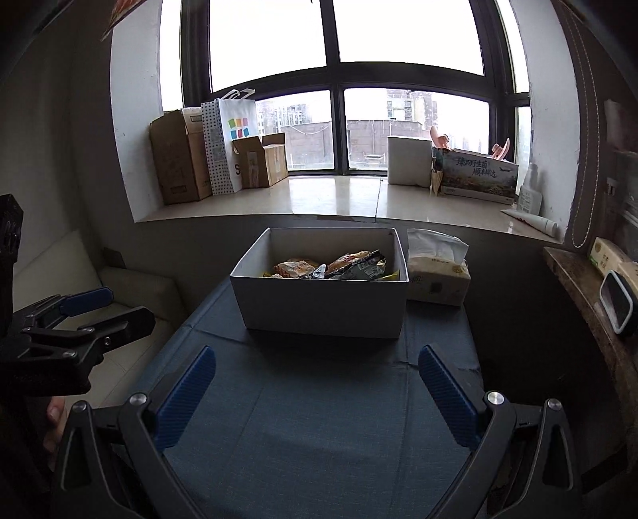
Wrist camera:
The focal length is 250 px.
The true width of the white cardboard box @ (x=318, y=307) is 28.2 centimeters.
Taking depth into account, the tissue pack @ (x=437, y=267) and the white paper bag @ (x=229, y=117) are 90.5 centimeters apart.
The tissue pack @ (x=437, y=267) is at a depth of 43.9 centimeters.
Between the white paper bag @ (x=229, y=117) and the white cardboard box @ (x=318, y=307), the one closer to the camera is the white cardboard box.
